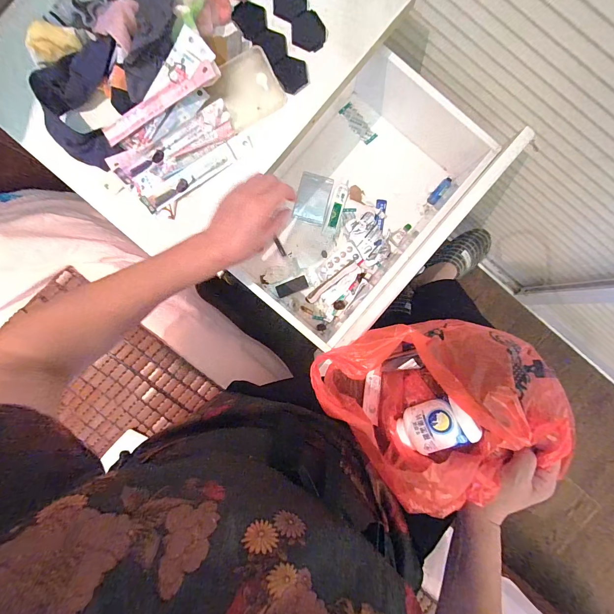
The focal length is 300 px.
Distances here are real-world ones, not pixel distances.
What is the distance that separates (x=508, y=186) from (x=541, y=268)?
0.322m

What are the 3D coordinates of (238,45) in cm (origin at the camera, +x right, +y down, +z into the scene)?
(-9.6, -36.8, 42.3)

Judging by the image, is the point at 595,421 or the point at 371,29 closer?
the point at 371,29

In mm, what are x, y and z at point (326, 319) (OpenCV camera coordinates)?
(41, 26, 624)

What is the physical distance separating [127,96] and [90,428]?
0.527 meters

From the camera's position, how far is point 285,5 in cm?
44.0

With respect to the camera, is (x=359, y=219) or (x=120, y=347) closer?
(x=120, y=347)

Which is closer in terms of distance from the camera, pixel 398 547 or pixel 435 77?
pixel 398 547

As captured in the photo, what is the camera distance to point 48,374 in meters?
0.294

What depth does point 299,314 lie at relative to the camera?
0.632 meters

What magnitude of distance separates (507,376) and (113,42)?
64.1 centimetres

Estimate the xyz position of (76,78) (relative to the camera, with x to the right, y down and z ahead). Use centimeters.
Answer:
(-31.7, -31.4, 41.4)

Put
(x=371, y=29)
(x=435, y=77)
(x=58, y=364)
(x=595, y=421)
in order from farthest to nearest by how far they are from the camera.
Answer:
(x=595, y=421)
(x=435, y=77)
(x=371, y=29)
(x=58, y=364)

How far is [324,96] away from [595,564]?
162.3 cm

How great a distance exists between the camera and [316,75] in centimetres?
44.2

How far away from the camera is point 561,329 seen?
96.4 cm

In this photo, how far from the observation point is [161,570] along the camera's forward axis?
0.151 meters

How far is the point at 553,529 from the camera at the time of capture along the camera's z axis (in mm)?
1025

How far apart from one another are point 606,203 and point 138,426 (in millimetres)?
959

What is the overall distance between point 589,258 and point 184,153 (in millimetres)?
899

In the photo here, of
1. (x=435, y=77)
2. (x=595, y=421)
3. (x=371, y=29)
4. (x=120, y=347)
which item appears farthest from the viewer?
(x=595, y=421)

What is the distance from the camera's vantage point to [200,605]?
0.156m

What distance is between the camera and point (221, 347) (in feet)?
1.907
